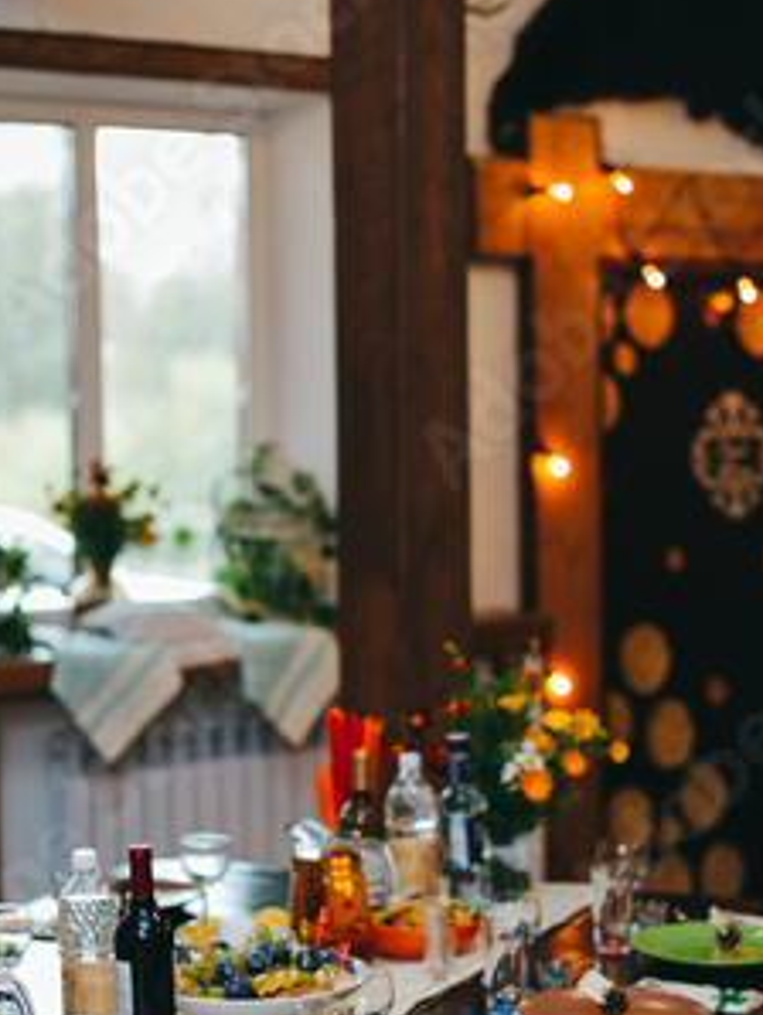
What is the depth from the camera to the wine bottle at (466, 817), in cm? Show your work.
Opposite edges: (459, 731), (466, 902)
True span parallel to the image plane ≈ 25.4 cm
Span in pixels = √((466 - 459)² + (902 - 731)²) = 171 px
Focal length ≈ 2070 px
Depth = focal length · true span / span in pixels = 2070 · 25.4 / 171 = 307.5 cm
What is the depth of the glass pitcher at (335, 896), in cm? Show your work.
Opposite edges: (316, 820), (316, 948)
True span parallel to the image plane ≈ 17.1 cm
Span in pixels = 948 - 820 = 128 px
Depth = focal length · true span / span in pixels = 2070 · 17.1 / 128 = 276.5 cm
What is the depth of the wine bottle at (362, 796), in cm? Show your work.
Opposite edges: (361, 747), (360, 838)
True span parallel to the image plane ≈ 13.2 cm
Span in pixels = √((361 - 360)² + (838 - 747)²) = 91 px
Depth = focal length · true span / span in pixels = 2070 · 13.2 / 91 = 300.3 cm
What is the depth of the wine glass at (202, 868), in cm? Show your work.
Opposite edges: (205, 831), (205, 915)
True span parallel to the image plane ≈ 12.2 cm
Span in pixels = 915 - 831 = 84 px
Depth = focal length · true span / span in pixels = 2070 · 12.2 / 84 = 300.6 cm
